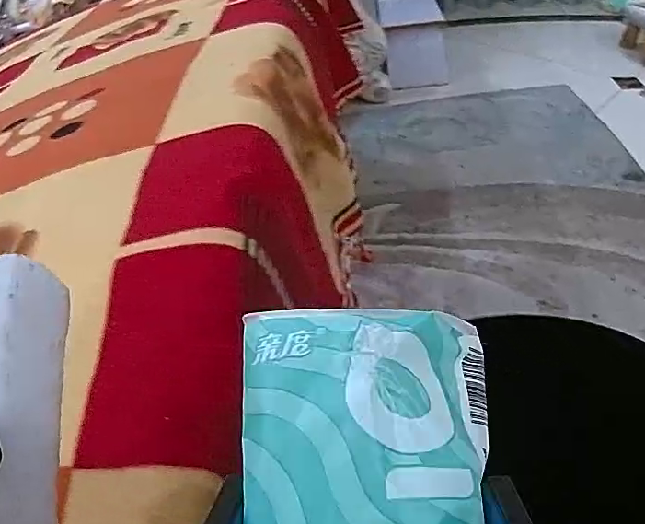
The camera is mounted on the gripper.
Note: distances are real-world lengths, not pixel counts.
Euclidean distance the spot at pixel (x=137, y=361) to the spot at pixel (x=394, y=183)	0.941 m
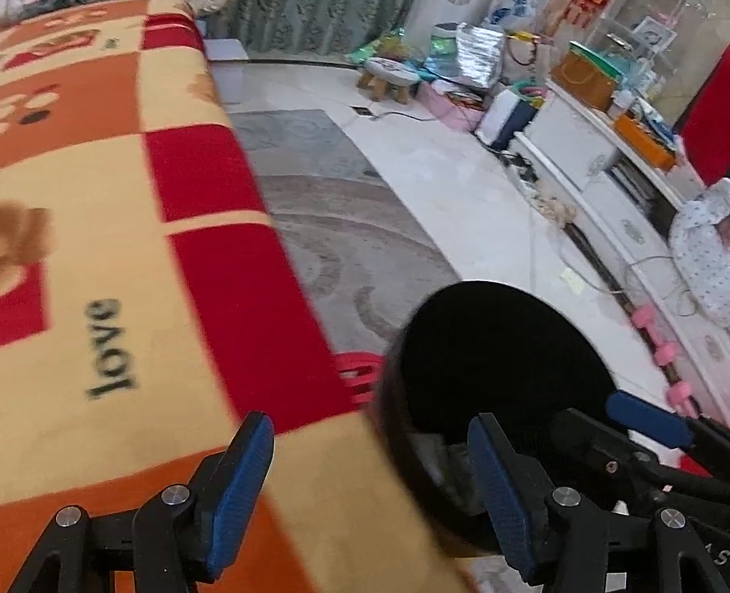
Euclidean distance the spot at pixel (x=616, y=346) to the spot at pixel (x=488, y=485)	1.261 m
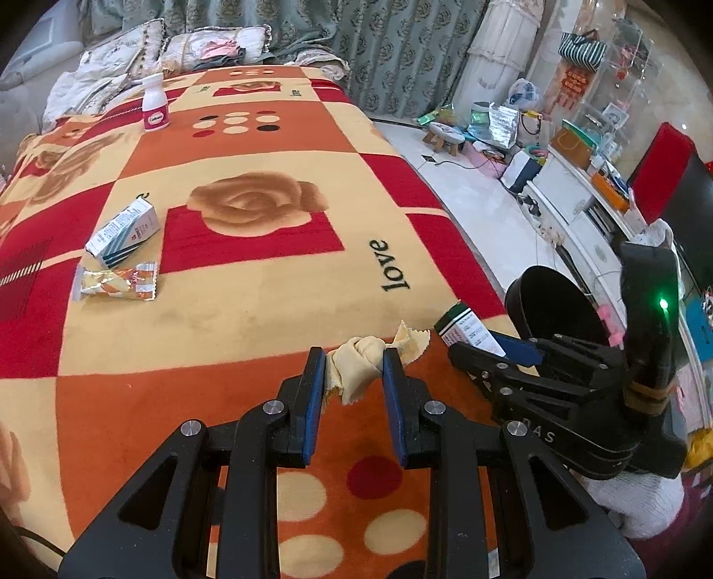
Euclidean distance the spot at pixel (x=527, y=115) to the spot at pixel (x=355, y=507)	2.173 m
